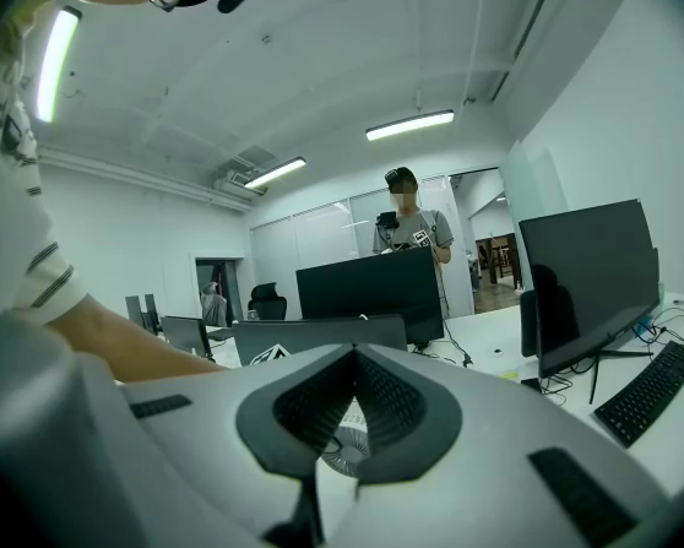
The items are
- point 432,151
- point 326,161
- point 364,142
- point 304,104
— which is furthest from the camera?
point 326,161

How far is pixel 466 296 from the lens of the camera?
2400 mm

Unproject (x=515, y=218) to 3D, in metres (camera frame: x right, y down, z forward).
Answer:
(2.476, -0.744, 1.927)

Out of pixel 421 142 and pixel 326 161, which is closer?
pixel 421 142

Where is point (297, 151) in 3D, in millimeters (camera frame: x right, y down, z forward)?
(-941, -2424, 3217)

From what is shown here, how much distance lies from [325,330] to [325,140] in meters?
3.588

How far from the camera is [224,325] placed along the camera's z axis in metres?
2.541

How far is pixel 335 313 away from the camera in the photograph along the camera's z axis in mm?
820

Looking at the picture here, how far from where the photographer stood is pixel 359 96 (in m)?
2.004

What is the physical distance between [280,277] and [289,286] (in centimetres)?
28.5

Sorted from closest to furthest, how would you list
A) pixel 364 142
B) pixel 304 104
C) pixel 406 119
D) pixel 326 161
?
pixel 406 119, pixel 304 104, pixel 364 142, pixel 326 161

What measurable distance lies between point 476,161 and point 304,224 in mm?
3120

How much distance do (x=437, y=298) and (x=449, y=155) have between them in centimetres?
286.6

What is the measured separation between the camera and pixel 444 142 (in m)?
2.268

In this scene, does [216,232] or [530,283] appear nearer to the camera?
[530,283]

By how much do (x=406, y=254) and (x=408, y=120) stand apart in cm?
213.6

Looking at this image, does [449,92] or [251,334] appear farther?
[449,92]

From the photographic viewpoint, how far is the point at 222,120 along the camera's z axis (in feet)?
6.626

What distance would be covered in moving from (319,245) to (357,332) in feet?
8.975

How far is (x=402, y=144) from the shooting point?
2.517 meters

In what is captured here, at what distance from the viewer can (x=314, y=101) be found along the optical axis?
76.18 inches

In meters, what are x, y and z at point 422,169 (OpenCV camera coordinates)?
(1.245, -1.627, 2.462)

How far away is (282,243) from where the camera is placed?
352.2cm
